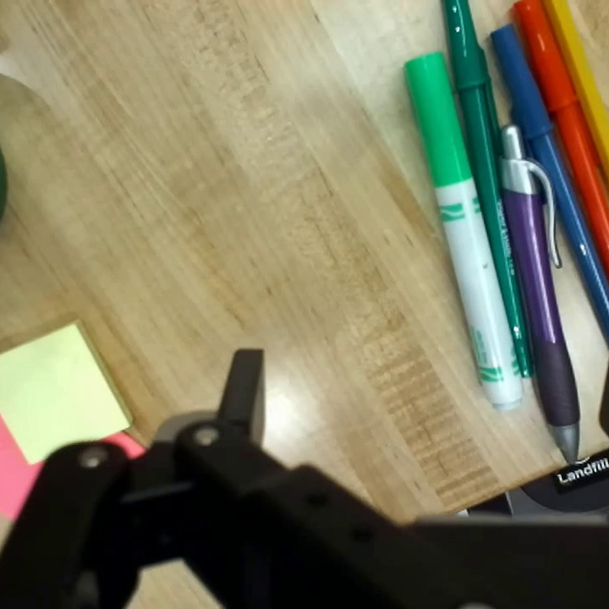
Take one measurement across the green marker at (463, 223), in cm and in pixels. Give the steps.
Physical size ≈ 13.7 cm
Endpoints: (423, 55), (508, 407)
Size in the image = sqrt((508 - 423)^2 + (407 - 55)^2) = 362 px
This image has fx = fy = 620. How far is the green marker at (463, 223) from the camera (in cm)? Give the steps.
Depth = focal length * physical size / size in the image = 620 * 13.7 / 362 = 23.5 cm
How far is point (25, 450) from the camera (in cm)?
27.1
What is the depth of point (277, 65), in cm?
23.1
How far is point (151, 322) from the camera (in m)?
0.261
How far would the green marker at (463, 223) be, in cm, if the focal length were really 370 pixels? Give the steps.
Depth = focal length * physical size / size in the image = 370 * 13.7 / 362 = 14.0 cm
